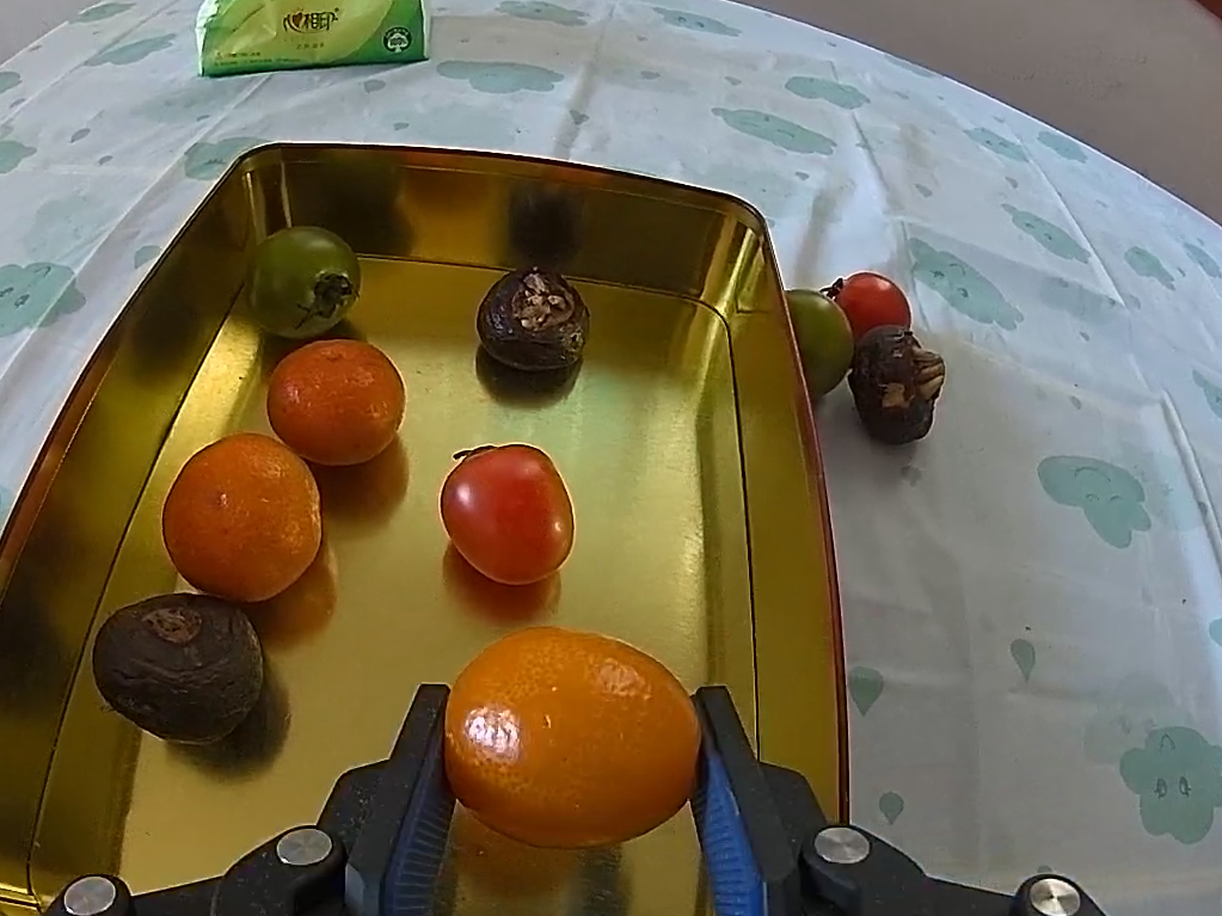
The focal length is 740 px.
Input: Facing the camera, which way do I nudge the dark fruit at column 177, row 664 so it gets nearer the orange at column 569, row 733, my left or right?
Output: left
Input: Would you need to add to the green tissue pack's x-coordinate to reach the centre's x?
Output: yes
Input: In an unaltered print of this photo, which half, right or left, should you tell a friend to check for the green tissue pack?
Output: left
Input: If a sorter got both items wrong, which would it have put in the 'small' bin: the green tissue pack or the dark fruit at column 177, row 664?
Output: the green tissue pack
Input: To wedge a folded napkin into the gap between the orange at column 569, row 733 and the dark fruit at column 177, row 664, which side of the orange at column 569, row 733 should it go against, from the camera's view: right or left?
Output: left
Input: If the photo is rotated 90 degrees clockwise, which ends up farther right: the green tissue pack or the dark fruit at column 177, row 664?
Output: the green tissue pack
